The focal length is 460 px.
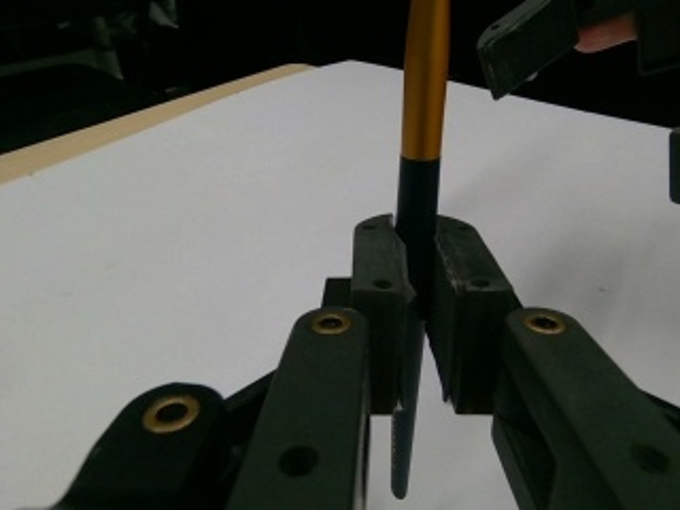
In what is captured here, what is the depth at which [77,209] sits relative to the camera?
0.317 metres

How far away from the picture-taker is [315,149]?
1.264 feet

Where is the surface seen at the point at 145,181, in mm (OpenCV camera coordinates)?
(-139, -53, 345)

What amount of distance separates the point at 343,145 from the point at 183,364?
0.238m

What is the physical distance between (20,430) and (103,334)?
0.051m

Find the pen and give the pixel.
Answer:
(421, 105)

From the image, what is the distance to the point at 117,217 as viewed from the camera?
309 millimetres

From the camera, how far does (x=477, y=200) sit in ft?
1.044

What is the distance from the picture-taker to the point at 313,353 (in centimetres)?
6.7

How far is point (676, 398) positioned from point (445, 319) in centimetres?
17.0

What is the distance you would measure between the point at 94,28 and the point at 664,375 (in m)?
1.774

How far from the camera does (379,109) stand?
0.457m

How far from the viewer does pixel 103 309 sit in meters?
0.242

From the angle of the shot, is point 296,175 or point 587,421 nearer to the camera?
point 587,421

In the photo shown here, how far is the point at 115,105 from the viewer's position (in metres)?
1.098

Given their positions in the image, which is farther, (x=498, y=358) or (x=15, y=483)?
(x=15, y=483)

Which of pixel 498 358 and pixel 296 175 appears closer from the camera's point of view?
pixel 498 358

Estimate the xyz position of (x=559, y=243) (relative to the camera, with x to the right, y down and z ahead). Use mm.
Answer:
(138, -7, 278)
